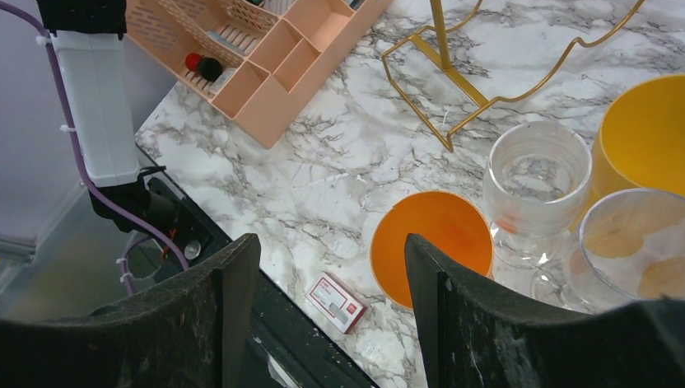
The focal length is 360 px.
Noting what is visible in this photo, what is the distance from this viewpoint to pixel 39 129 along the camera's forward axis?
0.645 metres

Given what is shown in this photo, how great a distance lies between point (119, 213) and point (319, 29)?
15.74 inches

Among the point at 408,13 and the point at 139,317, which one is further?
the point at 408,13

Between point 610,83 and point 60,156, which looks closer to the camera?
point 610,83

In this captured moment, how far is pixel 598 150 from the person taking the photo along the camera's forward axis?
0.225 meters

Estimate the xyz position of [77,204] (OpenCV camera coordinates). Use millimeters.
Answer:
(-523, 21, 703)

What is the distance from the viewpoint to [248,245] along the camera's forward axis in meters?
0.131

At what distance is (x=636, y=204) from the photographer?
0.558 feet

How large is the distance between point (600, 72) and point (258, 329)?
0.509 meters

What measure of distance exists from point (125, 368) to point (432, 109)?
45.9 centimetres

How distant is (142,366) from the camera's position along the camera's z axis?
6.5 centimetres

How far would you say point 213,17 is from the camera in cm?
69.3

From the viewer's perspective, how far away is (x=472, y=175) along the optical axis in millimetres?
415

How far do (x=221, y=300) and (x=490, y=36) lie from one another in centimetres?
50.1

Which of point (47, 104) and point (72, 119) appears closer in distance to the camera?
point (72, 119)

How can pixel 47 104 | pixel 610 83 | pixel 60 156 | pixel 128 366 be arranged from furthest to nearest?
pixel 60 156 → pixel 47 104 → pixel 610 83 → pixel 128 366

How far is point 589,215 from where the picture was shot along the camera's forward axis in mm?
173

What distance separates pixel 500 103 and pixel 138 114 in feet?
2.294

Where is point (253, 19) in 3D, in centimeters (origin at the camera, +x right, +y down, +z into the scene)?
(-15.7, -30.8, 62.9)

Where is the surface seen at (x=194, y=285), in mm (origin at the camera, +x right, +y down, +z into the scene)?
(-38, 23, 91)

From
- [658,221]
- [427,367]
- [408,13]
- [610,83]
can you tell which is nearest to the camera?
[427,367]

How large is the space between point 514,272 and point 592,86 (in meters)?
0.232

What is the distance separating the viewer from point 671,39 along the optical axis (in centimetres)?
38.4
